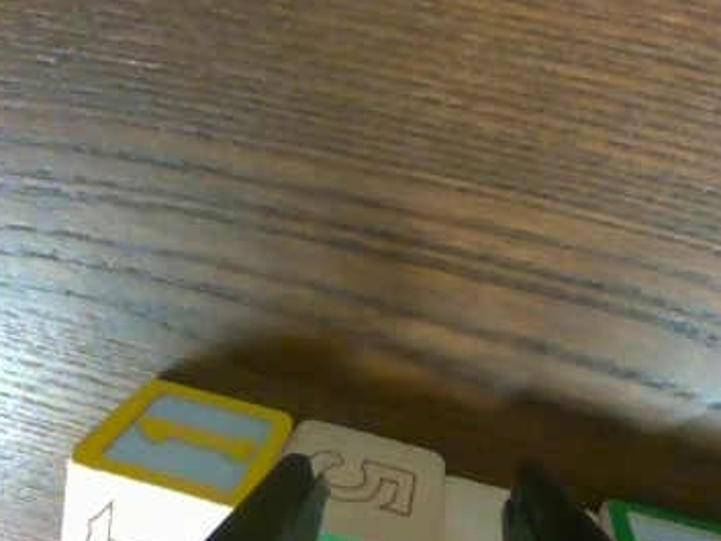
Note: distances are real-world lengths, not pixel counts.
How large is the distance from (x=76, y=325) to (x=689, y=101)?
12.0cm

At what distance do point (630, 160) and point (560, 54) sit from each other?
2.1 cm

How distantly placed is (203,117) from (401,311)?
49 mm

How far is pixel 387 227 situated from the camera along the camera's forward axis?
0.387 ft

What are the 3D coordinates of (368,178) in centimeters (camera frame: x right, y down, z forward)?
(0.2, -1.6, 11.6)

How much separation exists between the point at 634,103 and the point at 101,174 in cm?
9.5

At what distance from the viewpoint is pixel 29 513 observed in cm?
15.0

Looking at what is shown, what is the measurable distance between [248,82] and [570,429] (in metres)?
0.09

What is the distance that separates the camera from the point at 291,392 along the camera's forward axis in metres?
0.13

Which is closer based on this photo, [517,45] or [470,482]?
[517,45]

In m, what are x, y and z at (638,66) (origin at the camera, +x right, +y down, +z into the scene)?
(0.045, -0.033, 0.103)

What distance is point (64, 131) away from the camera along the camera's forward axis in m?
0.12

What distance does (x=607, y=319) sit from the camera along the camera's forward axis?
0.380 ft

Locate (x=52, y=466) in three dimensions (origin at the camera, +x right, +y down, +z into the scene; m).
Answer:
(-0.065, 0.041, 0.146)

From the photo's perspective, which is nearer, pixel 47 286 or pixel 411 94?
pixel 411 94

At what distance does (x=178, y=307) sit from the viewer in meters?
0.13

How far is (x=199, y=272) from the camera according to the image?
0.13m

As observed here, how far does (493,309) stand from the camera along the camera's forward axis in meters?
0.12

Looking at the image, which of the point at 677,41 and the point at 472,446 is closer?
the point at 677,41

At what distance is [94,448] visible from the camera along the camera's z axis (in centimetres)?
11.2

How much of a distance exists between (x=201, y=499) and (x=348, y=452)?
0.03 m
